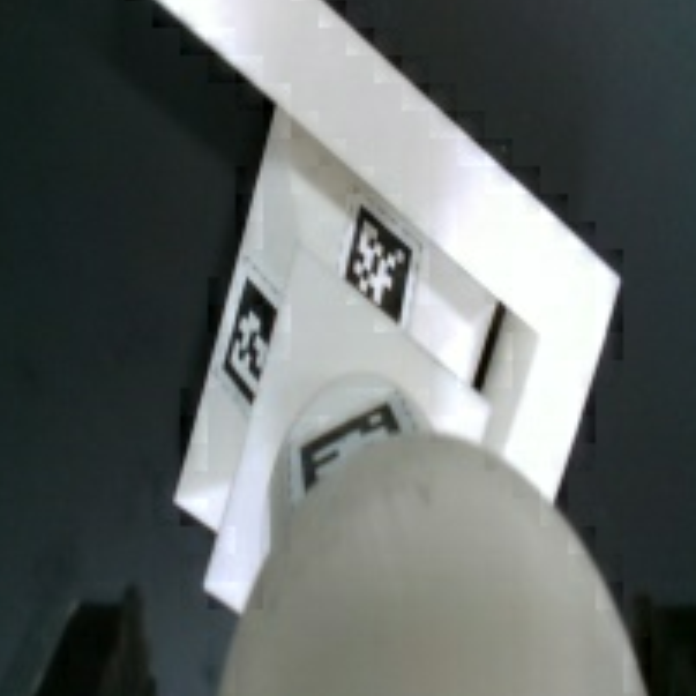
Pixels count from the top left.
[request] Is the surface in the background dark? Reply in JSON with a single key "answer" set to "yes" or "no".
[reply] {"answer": "yes"}
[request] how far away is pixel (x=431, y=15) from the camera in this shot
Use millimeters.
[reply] 192
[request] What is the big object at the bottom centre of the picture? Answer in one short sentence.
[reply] It is a smooth, rounded, off-white object that looks like a light bulb.
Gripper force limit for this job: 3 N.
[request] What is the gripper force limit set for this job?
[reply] 3 N
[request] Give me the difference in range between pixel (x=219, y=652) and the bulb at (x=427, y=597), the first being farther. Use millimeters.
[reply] 150
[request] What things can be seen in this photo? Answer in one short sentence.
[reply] A rounded pale bulb-like object, white angular parts, black-and-white square markers, and a dark surface are in view.
